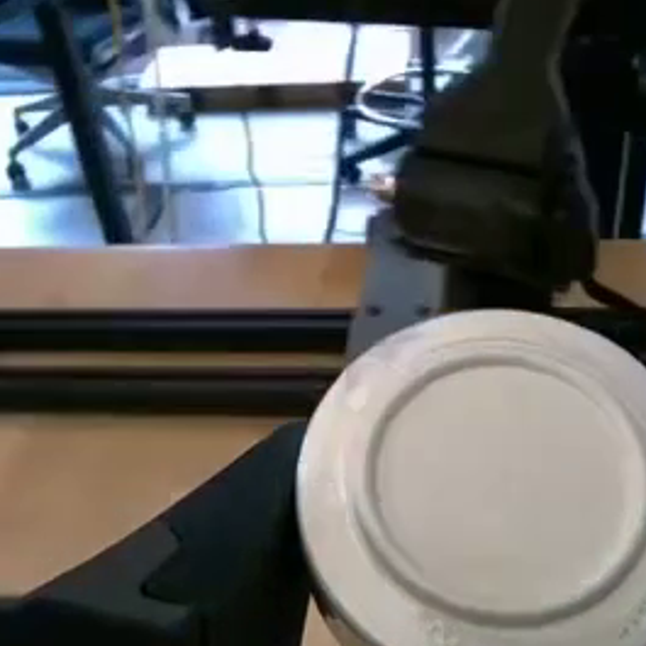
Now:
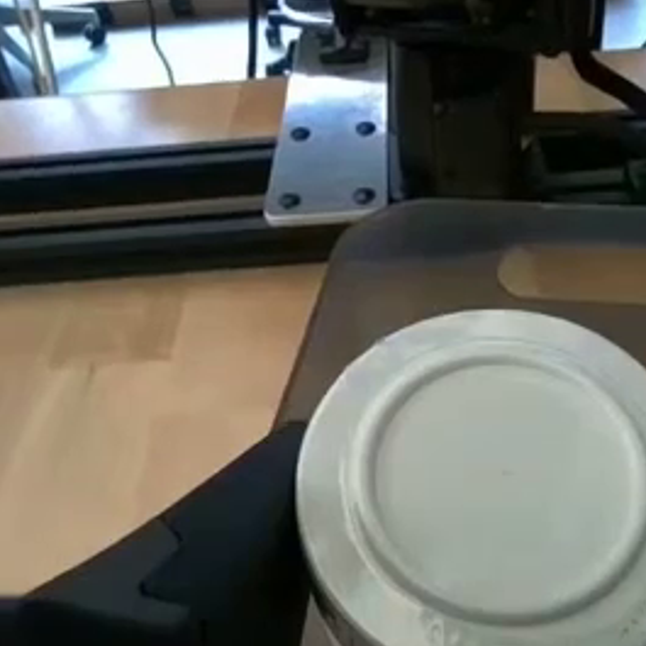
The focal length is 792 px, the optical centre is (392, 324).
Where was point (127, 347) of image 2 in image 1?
hidden
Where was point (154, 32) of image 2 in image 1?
[243, 122]
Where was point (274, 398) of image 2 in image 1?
hidden
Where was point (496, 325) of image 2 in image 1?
moved
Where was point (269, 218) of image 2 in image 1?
hidden
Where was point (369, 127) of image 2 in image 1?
[426, 309]
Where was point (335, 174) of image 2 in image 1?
hidden
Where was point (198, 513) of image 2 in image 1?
on the gripper
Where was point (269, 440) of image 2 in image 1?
on the gripper
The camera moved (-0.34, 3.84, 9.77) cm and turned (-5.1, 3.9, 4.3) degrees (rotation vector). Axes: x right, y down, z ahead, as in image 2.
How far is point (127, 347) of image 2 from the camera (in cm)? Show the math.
Match in image 1: hidden, so can't triangulate
Estimated depth ≈ 29.3 cm
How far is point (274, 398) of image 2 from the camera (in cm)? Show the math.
Match in image 1: hidden, so can't triangulate
Estimated depth ≈ 26.7 cm
